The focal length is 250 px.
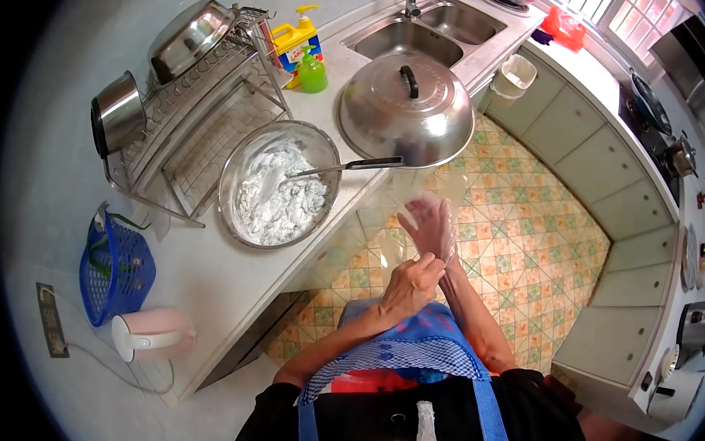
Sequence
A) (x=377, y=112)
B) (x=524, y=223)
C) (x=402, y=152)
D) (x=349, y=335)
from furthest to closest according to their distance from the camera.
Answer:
1. (x=524, y=223)
2. (x=402, y=152)
3. (x=377, y=112)
4. (x=349, y=335)

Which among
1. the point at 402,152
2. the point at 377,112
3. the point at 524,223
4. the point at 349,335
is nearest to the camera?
the point at 349,335

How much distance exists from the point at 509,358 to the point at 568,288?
1.474 m

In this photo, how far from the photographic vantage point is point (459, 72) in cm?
68.0

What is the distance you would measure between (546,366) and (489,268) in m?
0.868

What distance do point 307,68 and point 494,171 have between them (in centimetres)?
132.5

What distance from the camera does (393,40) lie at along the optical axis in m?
0.903

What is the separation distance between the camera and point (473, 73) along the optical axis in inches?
26.29

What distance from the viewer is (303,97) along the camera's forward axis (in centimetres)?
71.2

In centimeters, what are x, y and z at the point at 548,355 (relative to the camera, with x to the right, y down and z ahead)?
(126.0, 91.9, 108.0)

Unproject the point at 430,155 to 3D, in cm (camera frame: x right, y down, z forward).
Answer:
(22.8, -19.2, 69.3)

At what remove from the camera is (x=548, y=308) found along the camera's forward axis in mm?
1161

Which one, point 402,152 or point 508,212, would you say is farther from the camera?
point 508,212

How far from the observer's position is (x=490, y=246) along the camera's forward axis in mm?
1317

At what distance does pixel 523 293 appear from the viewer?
1.233m

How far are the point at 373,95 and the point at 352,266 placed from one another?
0.948 m

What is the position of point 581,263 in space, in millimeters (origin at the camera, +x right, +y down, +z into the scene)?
(1581, 320, 1166)

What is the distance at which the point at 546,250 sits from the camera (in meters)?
1.254

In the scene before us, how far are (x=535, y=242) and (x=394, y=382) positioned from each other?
149.7 cm

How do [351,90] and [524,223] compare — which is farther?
[524,223]

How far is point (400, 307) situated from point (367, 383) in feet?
0.407

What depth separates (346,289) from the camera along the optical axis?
1343mm

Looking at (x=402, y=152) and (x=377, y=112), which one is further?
(x=402, y=152)
